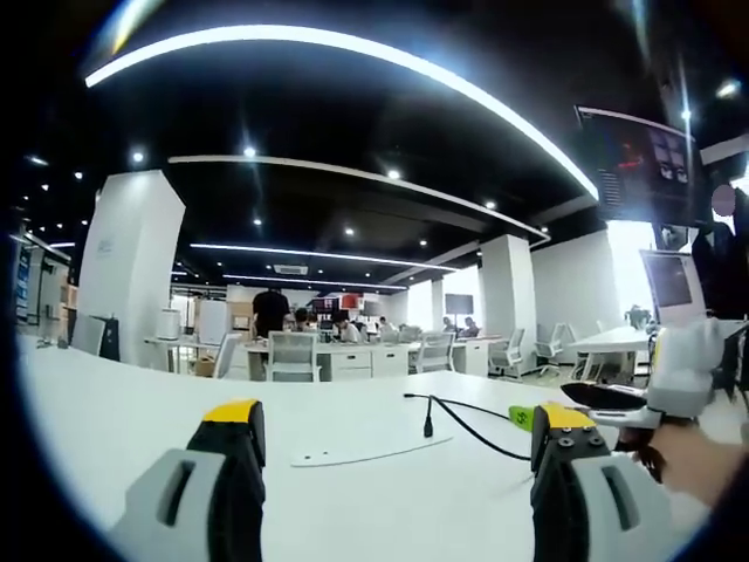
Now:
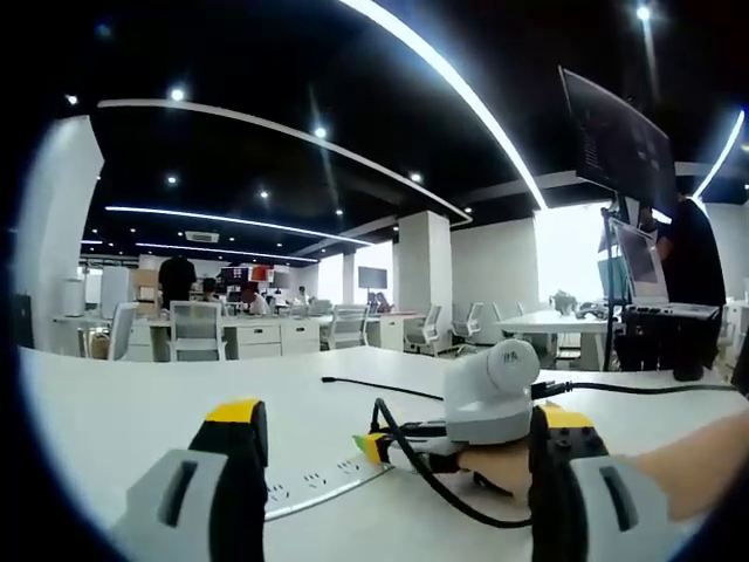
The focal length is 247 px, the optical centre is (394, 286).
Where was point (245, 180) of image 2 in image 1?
[327, 219]
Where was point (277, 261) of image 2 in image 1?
[367, 290]
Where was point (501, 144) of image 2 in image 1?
[561, 163]
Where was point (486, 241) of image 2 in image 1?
[565, 259]
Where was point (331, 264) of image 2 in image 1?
[420, 290]
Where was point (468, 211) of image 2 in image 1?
[545, 230]
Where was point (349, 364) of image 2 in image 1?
[427, 385]
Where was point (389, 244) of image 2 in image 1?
[474, 268]
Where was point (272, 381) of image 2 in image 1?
[366, 396]
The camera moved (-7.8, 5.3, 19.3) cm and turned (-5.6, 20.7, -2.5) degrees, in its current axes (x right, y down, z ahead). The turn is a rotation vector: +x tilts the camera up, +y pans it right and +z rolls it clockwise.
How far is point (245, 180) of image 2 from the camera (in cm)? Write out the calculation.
In image 1: (327, 219)
Lens distortion: too large to triangulate
Depth ~ 326.6 cm
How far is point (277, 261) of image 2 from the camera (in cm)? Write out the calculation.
In image 1: (367, 290)
Lens distortion: too large to triangulate
Depth ~ 609.4 cm
